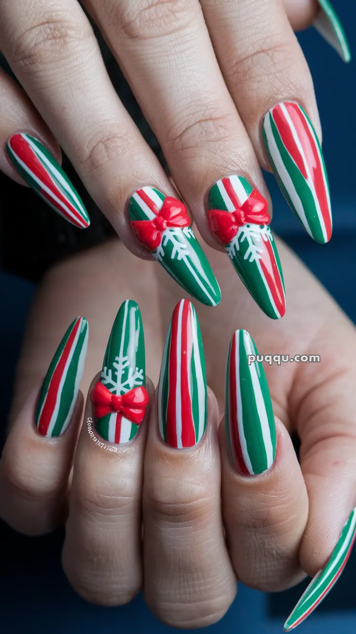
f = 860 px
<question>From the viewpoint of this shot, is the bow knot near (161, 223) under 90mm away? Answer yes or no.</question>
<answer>No</answer>
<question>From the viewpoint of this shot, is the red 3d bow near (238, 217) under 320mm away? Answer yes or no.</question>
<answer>Yes</answer>
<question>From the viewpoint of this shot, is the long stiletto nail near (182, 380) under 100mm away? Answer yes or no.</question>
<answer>No</answer>
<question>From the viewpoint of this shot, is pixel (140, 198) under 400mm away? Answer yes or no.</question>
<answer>Yes</answer>
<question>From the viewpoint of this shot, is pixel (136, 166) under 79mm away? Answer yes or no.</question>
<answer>No</answer>
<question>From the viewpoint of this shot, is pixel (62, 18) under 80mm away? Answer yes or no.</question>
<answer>No</answer>
